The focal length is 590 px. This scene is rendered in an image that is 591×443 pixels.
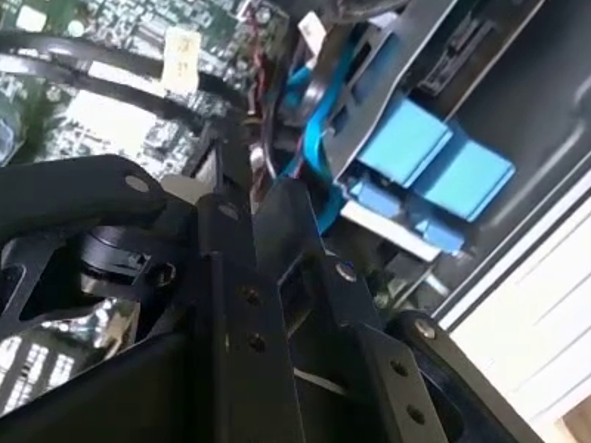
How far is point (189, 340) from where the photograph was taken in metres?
0.09

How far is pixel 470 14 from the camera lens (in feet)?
0.64

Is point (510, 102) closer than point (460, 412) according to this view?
No

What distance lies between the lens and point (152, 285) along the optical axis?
10.7 cm

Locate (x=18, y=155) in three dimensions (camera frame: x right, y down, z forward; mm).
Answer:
(-167, -40, 335)

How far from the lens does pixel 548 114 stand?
0.798 ft

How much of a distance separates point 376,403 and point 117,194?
54mm

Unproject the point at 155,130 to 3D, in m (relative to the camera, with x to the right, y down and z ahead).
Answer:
(-0.083, -0.054, 0.338)

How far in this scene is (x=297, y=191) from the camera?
0.15 m

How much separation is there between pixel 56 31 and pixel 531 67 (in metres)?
0.24

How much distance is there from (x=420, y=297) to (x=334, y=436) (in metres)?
0.18

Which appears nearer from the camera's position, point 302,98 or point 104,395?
point 104,395

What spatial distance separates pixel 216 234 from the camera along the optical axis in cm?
10.6

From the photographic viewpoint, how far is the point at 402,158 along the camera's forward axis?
21.1cm

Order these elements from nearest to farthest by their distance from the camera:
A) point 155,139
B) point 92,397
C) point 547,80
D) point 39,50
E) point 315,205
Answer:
point 92,397, point 39,50, point 547,80, point 315,205, point 155,139

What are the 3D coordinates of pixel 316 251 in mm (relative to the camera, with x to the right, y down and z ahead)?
(4, 6, 127)

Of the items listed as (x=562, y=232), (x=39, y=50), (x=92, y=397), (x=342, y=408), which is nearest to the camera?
(x=92, y=397)

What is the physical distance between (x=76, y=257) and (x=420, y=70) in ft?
0.48

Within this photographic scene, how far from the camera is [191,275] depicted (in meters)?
0.10

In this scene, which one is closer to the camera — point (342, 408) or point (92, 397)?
point (92, 397)

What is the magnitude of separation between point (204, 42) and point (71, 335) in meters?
0.23

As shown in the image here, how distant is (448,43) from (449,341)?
119 millimetres

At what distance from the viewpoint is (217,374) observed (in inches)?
2.87
